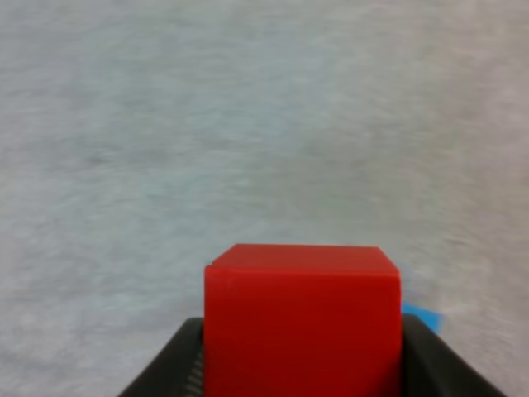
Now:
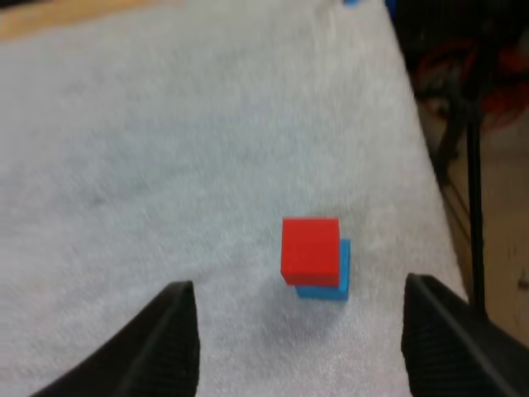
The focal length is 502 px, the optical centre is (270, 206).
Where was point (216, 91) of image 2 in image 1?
[304, 21]
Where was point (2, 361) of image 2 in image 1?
out of view
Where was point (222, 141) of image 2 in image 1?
[300, 97]
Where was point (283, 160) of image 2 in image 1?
[374, 144]
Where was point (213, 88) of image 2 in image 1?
[301, 16]
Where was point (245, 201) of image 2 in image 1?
[314, 188]
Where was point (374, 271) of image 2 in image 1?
[455, 317]
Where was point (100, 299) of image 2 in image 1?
[104, 275]
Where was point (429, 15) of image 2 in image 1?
out of view
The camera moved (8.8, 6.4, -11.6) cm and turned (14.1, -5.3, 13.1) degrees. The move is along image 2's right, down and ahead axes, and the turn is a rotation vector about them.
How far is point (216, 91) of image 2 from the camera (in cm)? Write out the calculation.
Match in image 1: (304, 21)
Lens distortion: small
With the camera's turn undone = (304, 21) rotated by (-14.1, 5.3, -13.1) degrees = (320, 143)
Parallax in x = 320 - 216 = 104 px
Pixels from centre = 320 - 270 = 50 px
Depth = (focal length * move right - pixels from centre * move ahead) / parallax = (502 * 8.8 - 50 * (-11.6)) / 104 = (4417.6 - (-580)) / 104 = 4997.6 / 104 = 48.1 cm
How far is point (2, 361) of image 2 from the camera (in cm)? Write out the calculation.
Match in image 1: out of view, so can't triangulate
Estimated depth: about 42.0 cm
